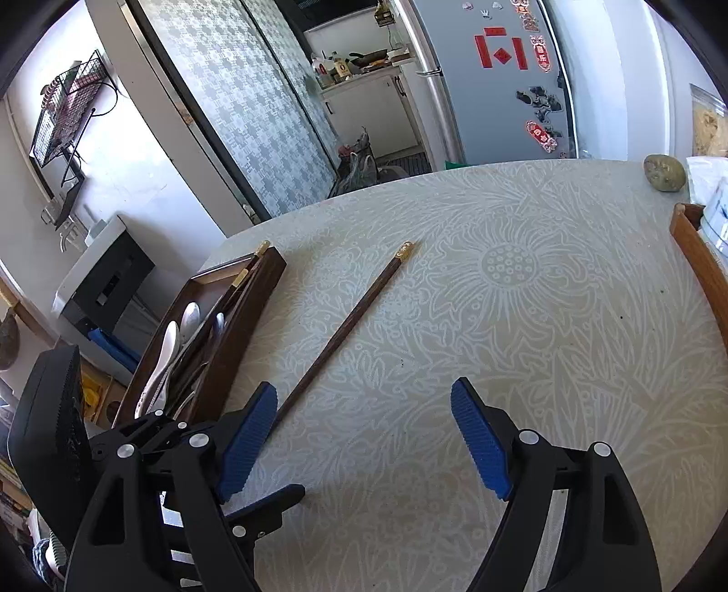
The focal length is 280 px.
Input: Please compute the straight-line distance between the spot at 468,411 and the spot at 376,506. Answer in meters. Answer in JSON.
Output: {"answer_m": 0.078}
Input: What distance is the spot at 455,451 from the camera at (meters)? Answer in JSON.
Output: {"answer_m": 0.126}
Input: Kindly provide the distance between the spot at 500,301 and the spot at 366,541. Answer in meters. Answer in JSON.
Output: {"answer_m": 0.169}
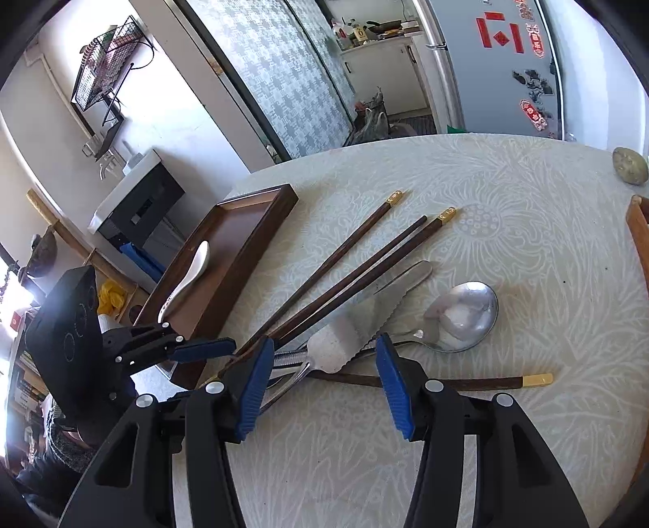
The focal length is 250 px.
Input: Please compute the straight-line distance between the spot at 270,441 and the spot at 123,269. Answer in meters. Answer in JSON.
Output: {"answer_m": 1.307}
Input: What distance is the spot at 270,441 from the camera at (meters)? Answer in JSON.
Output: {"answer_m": 0.148}
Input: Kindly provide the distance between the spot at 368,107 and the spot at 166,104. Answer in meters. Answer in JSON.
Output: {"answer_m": 1.454}
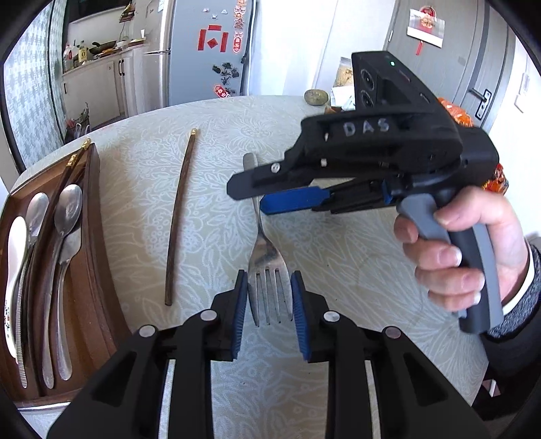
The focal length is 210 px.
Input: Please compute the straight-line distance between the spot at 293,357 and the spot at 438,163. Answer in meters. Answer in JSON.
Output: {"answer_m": 0.139}
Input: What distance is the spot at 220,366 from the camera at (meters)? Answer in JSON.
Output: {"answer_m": 0.101}
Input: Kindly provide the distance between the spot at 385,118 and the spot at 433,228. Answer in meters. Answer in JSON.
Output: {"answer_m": 0.069}
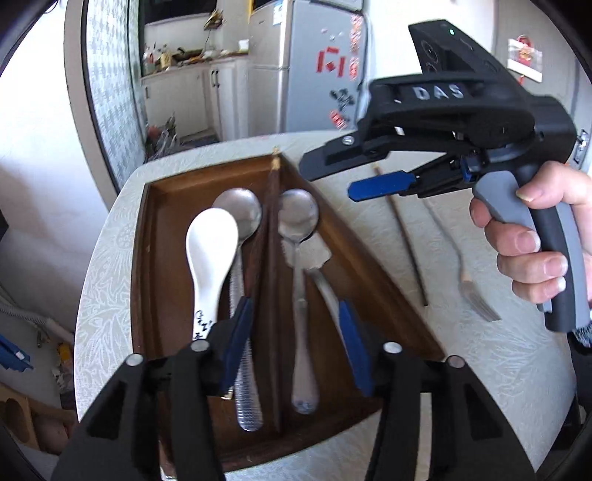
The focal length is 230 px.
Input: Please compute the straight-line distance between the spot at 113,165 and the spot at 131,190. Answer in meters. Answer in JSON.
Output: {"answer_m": 0.642}
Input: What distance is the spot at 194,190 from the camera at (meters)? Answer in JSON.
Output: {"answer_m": 0.243}
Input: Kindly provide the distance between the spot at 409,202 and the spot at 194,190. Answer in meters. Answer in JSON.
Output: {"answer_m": 0.270}
